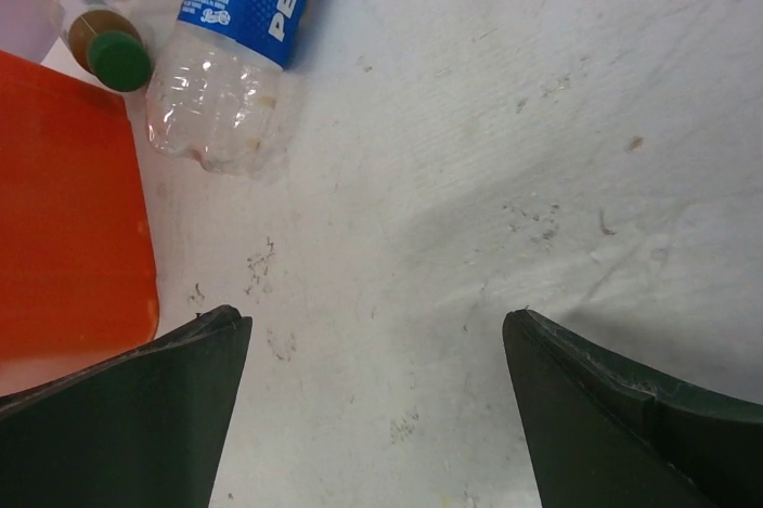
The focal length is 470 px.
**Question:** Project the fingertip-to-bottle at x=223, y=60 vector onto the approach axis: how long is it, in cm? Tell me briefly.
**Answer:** The bottle at x=223, y=60 is 14.5 cm ahead.

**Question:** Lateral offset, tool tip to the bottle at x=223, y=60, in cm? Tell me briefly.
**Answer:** 7.7 cm to the left or so.

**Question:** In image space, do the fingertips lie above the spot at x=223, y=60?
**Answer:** No.

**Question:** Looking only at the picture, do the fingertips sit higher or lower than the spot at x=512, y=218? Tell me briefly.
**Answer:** In the picture, the fingertips appear lower than the spot at x=512, y=218.

